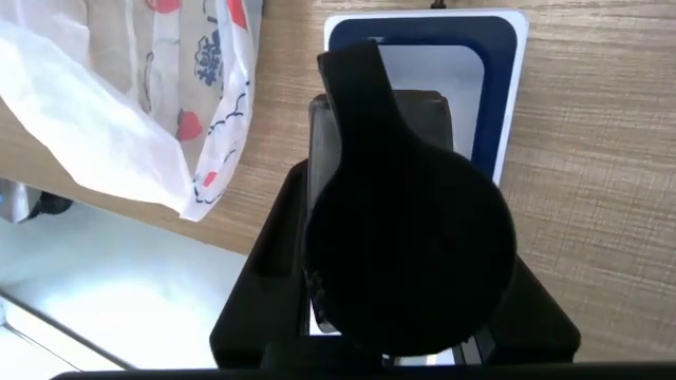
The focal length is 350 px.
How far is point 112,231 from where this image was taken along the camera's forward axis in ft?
5.025

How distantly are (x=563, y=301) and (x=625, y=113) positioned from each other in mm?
117

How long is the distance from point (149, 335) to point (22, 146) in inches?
58.46

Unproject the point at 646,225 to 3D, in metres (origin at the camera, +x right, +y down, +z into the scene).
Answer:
(0.173, 0.021, 0.192)

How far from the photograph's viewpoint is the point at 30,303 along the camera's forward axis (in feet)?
6.502

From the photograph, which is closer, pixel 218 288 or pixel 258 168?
pixel 258 168

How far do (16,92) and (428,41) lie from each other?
282 mm

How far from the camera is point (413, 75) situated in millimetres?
160

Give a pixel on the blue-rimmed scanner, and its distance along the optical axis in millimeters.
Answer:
(498, 63), 144 millimeters

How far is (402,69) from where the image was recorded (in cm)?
16.1

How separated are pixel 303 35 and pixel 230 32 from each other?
55 mm

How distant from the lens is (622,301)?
0.205 meters

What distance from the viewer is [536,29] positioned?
19.1cm

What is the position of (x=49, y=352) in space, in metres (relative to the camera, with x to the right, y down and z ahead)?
(-1.659, 0.944, 1.973)

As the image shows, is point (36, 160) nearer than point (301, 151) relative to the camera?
No

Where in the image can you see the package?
(174, 79)

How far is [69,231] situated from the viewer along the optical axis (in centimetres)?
166.9

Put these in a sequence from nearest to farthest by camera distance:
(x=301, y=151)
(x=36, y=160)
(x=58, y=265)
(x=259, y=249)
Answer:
(x=259, y=249), (x=301, y=151), (x=36, y=160), (x=58, y=265)

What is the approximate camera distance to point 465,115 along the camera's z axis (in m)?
0.157
